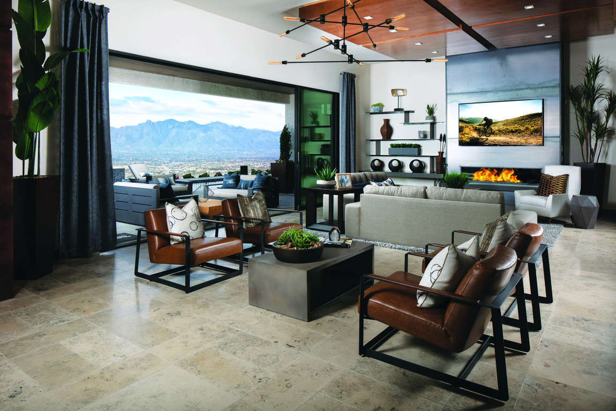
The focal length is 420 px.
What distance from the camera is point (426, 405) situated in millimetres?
2027

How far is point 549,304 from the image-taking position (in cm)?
337

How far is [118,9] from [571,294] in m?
5.90

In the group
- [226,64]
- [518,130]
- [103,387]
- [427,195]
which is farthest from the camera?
[518,130]

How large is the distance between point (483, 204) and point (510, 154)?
14.0 ft

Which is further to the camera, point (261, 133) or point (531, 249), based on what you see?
point (261, 133)

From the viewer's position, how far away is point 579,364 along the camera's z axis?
2.41 meters

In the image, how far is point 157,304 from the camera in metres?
3.40

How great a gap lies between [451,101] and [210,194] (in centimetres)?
549

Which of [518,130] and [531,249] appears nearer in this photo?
[531,249]

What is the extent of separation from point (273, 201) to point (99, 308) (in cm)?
546

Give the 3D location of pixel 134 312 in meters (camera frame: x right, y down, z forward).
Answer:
(-1.35, 0.83, 3.23)

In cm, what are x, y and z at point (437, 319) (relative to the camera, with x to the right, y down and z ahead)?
(68, 60, 218)

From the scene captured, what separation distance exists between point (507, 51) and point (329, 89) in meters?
3.64

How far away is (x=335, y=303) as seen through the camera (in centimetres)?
343

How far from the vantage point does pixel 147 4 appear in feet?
18.2

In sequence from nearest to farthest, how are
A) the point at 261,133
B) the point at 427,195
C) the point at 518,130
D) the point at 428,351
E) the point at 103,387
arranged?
the point at 103,387 < the point at 428,351 < the point at 427,195 < the point at 518,130 < the point at 261,133

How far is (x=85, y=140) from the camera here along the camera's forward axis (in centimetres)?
487

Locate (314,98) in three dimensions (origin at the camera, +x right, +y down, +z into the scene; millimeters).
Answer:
(133, -2303, 8969)

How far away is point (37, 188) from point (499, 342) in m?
4.13

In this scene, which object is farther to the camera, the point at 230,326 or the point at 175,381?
the point at 230,326

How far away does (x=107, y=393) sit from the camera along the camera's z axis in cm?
214

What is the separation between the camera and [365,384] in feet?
7.27
